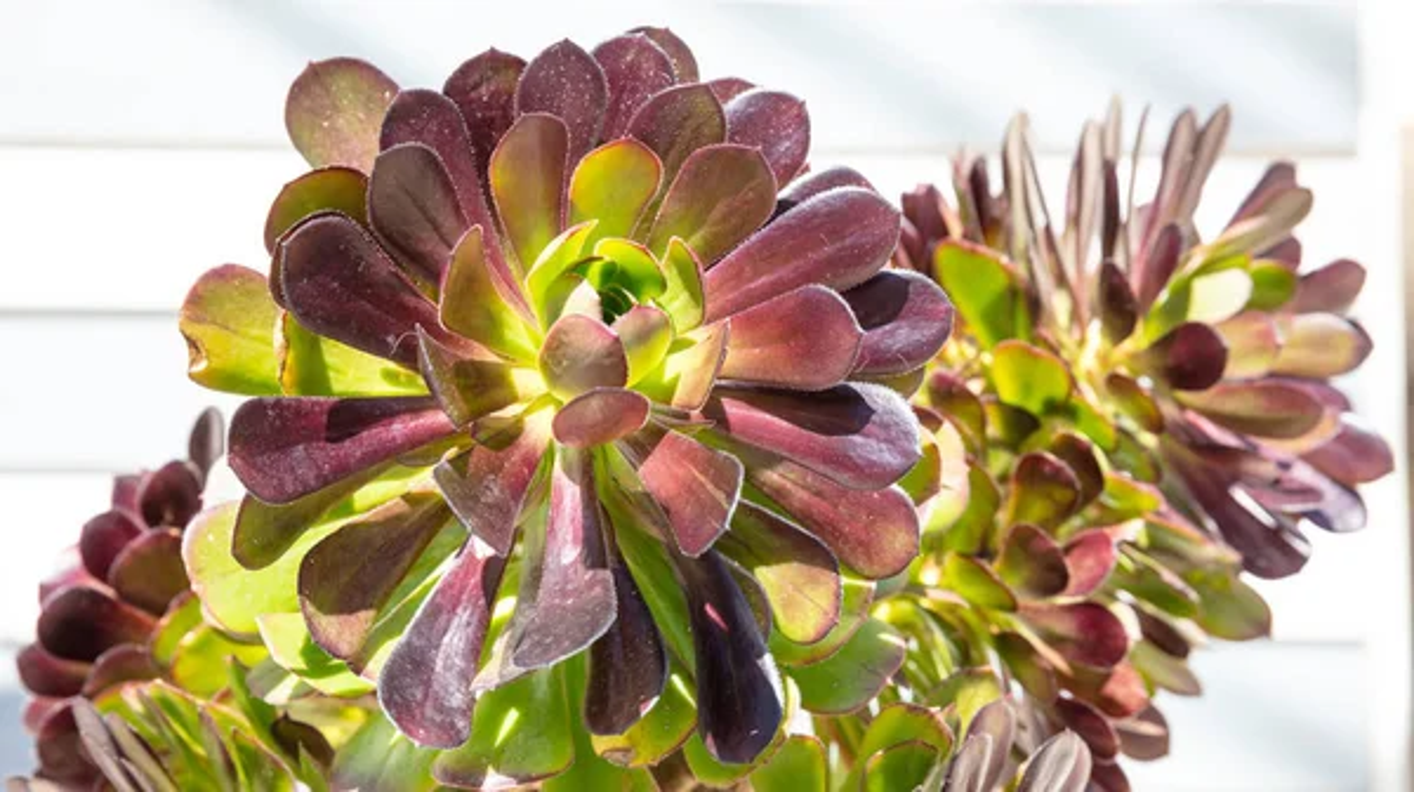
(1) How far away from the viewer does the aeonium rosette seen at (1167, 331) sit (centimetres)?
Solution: I'd estimate 69.3 cm.
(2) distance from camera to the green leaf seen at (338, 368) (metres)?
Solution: 0.511 m from the camera.
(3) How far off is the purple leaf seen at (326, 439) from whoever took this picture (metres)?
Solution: I'd say 0.490 m.
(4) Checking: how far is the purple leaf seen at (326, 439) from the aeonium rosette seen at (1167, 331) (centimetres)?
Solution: Somewhere around 30.4 cm.
